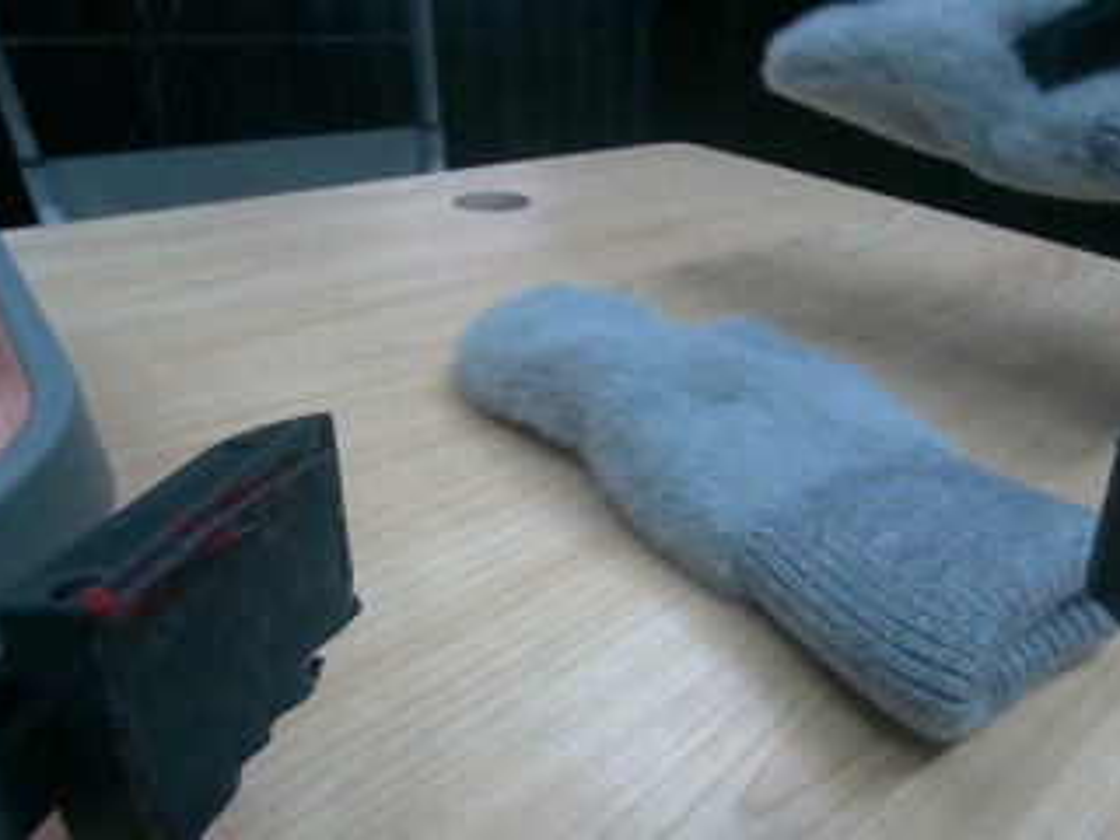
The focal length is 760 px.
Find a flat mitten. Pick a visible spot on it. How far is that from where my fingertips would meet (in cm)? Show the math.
Where the fingertips would meet: at (716, 463), depth ≈ 11.2 cm
Flat mitten: at (782, 488), depth ≈ 19.0 cm
Ahead = object depth - fingertip depth = 19.0 - 11.2 = 7.8 cm
Right of the fingertips ≈ 2.4 cm
Down from the fingertips ≈ 1.1 cm
Total distance = √(ahead² + right² + down²) = √(7.8² + 2.4² + 1.1²) = 8.2 cm
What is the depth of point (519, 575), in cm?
19.5
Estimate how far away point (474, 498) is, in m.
0.223
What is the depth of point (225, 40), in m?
1.445
